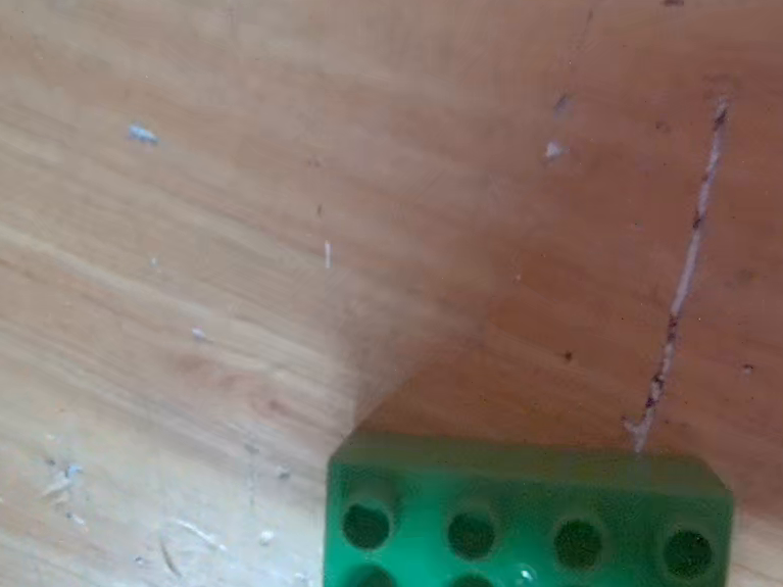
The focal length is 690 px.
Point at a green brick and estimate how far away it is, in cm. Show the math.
Position in the image: (538, 565)
Opposite edges: (325, 540), (726, 581)
Size in the image = √((726 − 325)² + (581 − 540)²) = 403 px
Physical size ≈ 6.3 cm
Depth = focal length × physical size / size in the image = 690 × 6.3 / 403 = 10.8 cm
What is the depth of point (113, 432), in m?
0.14
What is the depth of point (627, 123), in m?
0.12
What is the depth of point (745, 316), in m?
0.12
